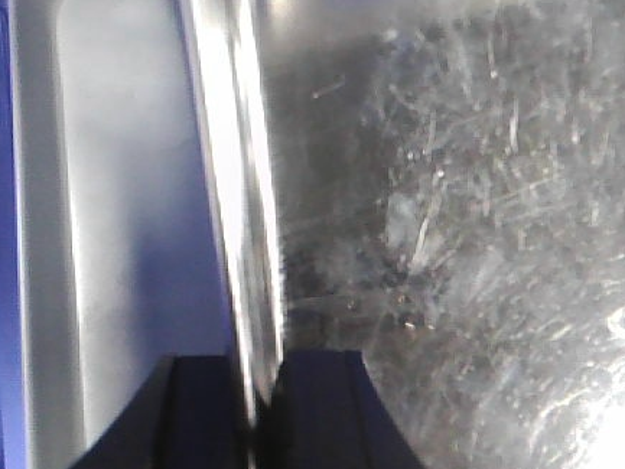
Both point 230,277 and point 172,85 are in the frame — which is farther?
point 172,85

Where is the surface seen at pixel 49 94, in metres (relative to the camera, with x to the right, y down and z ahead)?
(-0.081, -0.043, 0.213)

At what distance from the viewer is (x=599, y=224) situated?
0.176m

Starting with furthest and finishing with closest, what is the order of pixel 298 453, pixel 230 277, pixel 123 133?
pixel 123 133 → pixel 230 277 → pixel 298 453

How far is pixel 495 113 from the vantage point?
178mm

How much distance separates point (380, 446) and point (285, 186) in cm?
8.7

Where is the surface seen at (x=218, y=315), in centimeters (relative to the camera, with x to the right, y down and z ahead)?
(-2.6, 2.2, 19.6)

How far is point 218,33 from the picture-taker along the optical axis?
17.3 centimetres

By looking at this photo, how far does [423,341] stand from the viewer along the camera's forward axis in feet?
0.547

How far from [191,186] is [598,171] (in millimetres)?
106

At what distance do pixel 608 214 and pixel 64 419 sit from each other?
0.142 metres

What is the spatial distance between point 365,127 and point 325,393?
0.292ft

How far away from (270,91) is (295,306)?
51 mm

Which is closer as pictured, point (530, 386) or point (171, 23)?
point (530, 386)

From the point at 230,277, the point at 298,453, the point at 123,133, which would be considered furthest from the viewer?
the point at 123,133

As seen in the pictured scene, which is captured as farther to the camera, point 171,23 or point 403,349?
point 171,23

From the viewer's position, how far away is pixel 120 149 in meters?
0.204

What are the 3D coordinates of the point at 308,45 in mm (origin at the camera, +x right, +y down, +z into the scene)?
(-1, -46, 172)

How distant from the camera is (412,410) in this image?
16.3cm

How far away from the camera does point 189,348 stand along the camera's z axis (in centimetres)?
19.3

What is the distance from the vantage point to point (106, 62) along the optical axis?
0.214m

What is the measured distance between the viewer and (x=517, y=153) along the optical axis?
0.580ft

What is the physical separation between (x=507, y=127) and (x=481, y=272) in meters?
0.036
